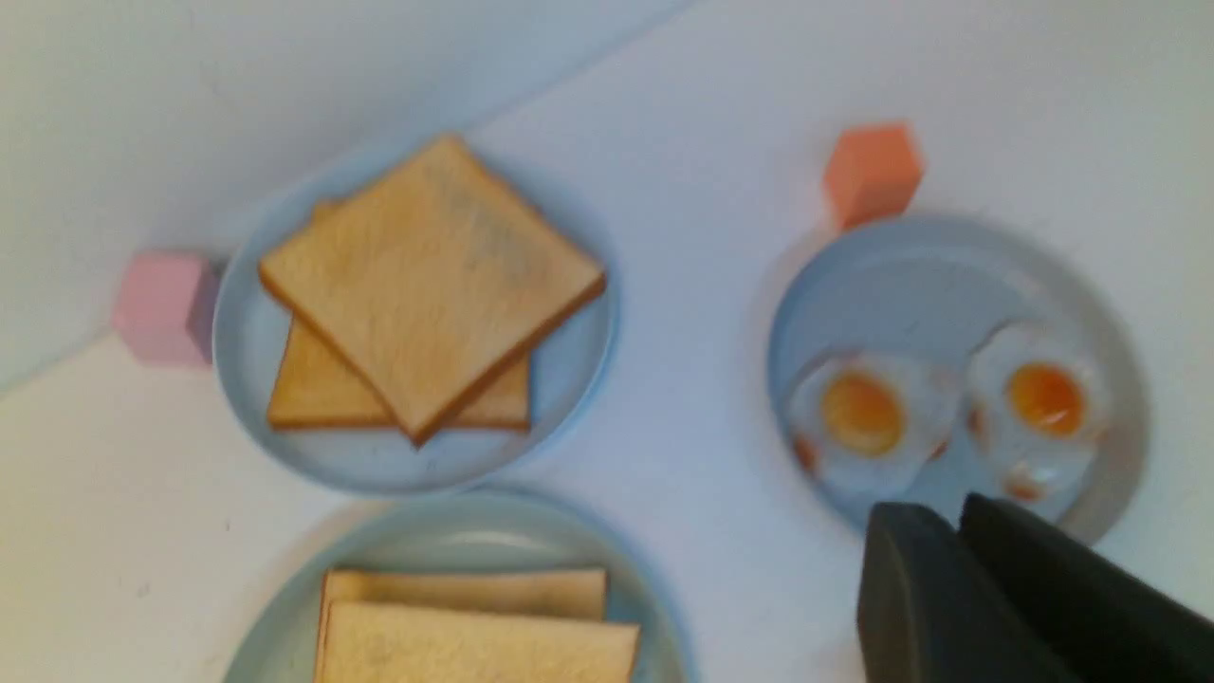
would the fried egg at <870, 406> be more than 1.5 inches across yes
